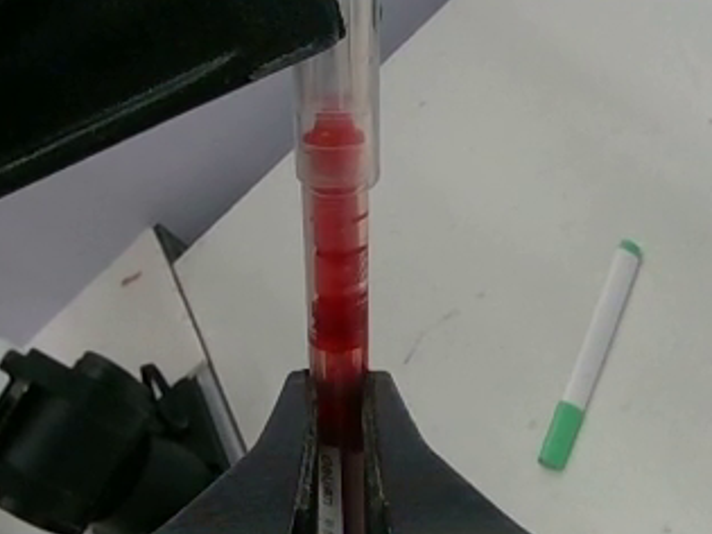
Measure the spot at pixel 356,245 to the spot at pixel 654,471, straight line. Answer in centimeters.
30.0 centimeters
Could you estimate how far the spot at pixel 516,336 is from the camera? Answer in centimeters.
47.0 centimeters
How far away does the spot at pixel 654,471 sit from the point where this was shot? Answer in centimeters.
38.3 centimeters
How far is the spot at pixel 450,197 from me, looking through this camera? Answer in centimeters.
56.4 centimeters
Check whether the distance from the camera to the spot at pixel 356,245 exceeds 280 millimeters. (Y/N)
N
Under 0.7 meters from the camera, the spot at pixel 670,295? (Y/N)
Y
